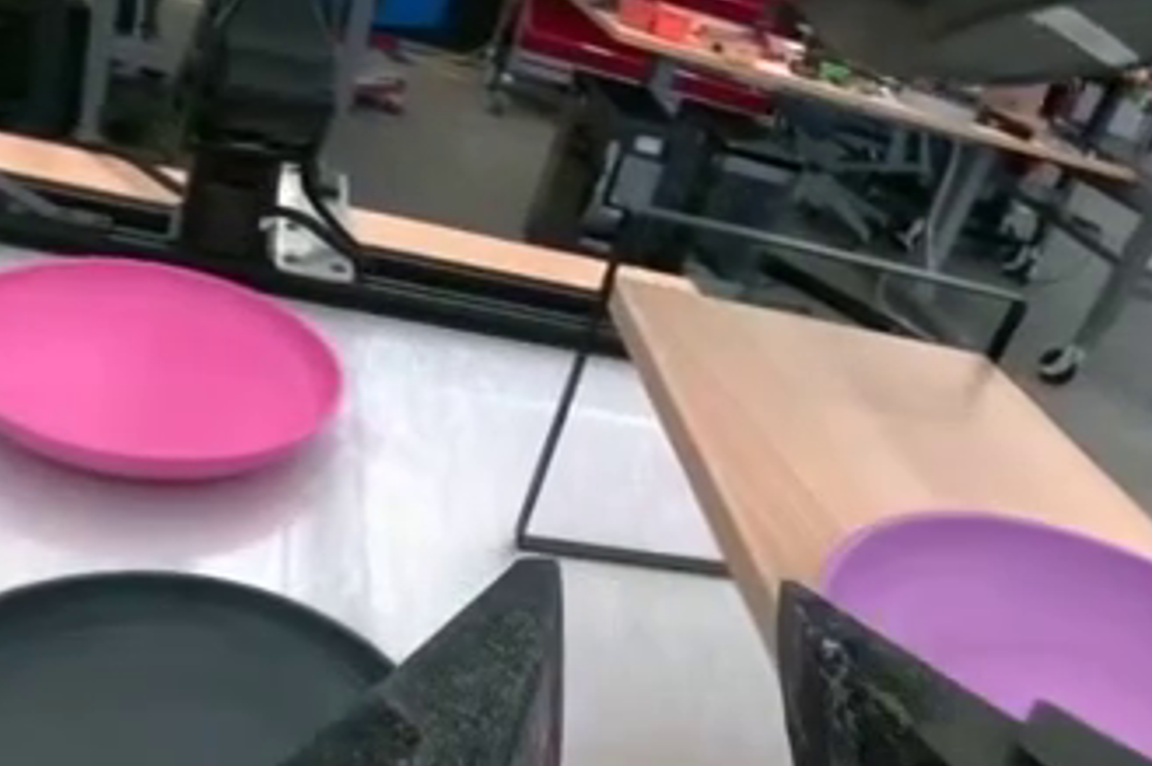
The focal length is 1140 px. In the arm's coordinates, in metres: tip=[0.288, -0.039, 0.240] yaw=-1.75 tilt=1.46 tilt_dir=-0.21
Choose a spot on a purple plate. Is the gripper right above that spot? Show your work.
Purple plate: pixel (1048, 620)
Going straight down, the gripper lands: below the image
Gap right in the image ≈ 0.168 m
Gap up in the image ≈ 0.175 m
Image right, in the arm's axes = (cos(yaw), sin(yaw)) = (cos(-1.75), sin(-1.75)) = (-0.178, -0.984)
Image up, in the arm's axes = (-sin(yaw), cos(yaw)) = (0.984, -0.178)
Move = gap right × image right + gap up × image up = 0.168 × (-0.178, -0.984) + 0.175 × (0.984, -0.178) = (0.142, -0.196) m
New position = tip + move = (0.288, -0.039) + (0.142, -0.196) = (0.430, -0.235) m
Distance to move = √(0.142² + (-0.196)²) = 0.242 m
Lined up (within 0.02 m)? 0.242 ≥ 0.02, so no
